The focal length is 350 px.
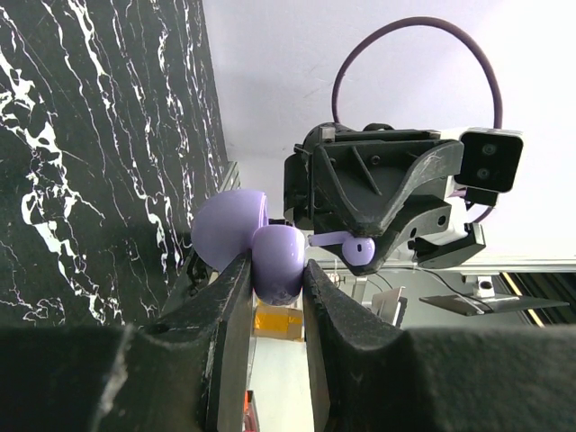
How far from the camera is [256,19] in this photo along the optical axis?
659 mm

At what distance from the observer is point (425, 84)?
2.284 ft

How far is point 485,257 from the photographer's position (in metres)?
0.912

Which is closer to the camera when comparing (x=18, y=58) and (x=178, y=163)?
(x=18, y=58)

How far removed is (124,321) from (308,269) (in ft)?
0.923

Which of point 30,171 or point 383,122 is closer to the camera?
point 30,171

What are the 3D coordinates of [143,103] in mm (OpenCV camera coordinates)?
(-155, -130, 395)

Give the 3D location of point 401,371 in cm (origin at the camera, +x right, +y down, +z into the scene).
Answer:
(1.3, 1.6, 3.7)

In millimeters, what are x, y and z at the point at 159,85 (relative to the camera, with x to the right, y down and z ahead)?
(-152, -165, 437)

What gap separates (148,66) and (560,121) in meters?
0.785

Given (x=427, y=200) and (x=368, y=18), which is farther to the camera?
(x=368, y=18)

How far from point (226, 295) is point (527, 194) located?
3.045 feet

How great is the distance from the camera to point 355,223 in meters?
0.166

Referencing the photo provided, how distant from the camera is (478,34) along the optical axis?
0.641m

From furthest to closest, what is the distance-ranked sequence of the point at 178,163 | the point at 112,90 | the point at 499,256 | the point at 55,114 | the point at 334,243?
the point at 499,256
the point at 178,163
the point at 112,90
the point at 55,114
the point at 334,243

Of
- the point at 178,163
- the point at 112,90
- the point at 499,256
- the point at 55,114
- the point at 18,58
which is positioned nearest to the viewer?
the point at 18,58

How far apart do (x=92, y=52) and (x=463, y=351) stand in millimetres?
361

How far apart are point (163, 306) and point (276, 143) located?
1.570ft

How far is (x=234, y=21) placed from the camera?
2.175 feet

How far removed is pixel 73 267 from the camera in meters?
0.272

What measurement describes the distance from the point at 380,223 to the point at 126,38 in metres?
0.340

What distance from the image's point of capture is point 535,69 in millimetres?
663

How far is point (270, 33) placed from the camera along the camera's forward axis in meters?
0.672
